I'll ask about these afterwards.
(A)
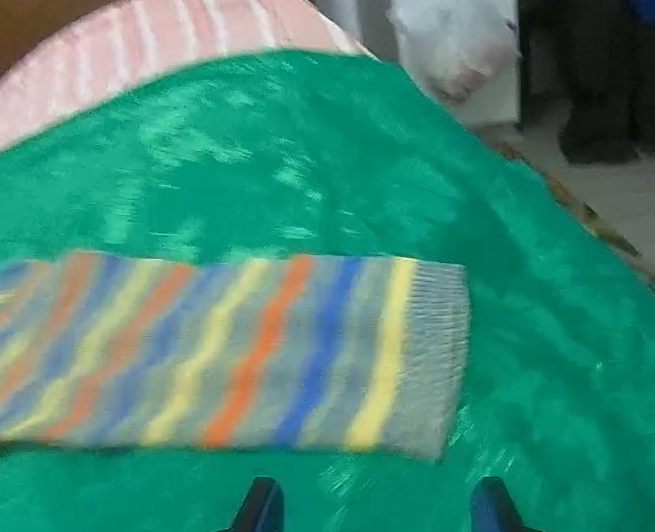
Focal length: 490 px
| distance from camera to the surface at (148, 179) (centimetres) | 42.5 |
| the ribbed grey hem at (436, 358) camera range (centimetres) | 18.6 |
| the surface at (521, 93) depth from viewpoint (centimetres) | 160.1 |
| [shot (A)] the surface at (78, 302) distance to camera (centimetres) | 28.4 |
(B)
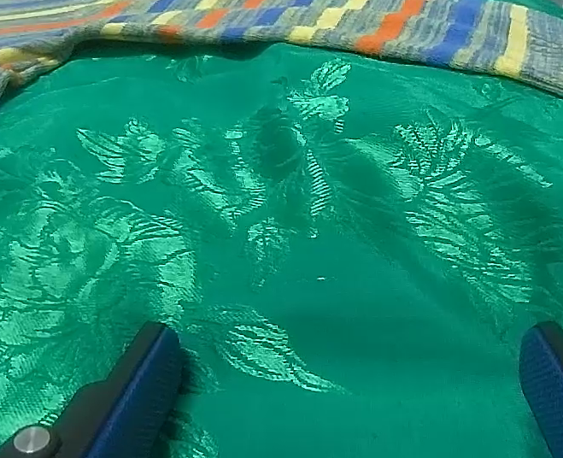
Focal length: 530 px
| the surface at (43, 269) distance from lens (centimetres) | 13.8 |
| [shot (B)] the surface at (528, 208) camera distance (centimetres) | 13.5 |
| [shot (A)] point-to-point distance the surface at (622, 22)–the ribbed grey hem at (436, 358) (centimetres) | 161.1 |
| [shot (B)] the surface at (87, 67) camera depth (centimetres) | 22.8 |
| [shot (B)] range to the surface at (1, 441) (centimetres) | 9.9 |
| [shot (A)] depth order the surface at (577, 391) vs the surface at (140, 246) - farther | surface at (140, 246) |
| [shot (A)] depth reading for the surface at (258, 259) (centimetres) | 27.0 |
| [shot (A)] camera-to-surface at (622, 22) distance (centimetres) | 123.5 |
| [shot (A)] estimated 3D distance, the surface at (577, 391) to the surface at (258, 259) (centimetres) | 17.7 |
